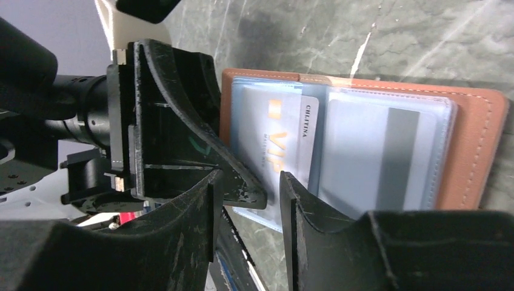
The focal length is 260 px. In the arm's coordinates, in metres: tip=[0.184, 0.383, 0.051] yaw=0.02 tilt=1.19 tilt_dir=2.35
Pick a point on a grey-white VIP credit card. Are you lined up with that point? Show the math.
Grey-white VIP credit card: at (285, 136)
Going straight down, the gripper lands at: (309, 168)
Error right in the image ≈ 0.001 m
Error up in the image ≈ 0.022 m
Image right, in the arm's axes = (cos(yaw), sin(yaw)) = (cos(0.02), sin(0.02)) = (1.000, 0.020)
Image up, in the arm's axes = (-sin(yaw), cos(yaw)) = (-0.020, 1.000)
Move = error right × image right + error up × image up = 0.001 × (1.000, 0.020) + 0.022 × (-0.020, 1.000) = (0.001, 0.022) m
New position = tip + move = (0.184, 0.383) + (0.001, 0.022) = (0.185, 0.405) m
Distance to move = √(0.001² + 0.022²) = 0.022 m
Lined up (within 0.02 m)? 0.022 ≥ 0.02, so no
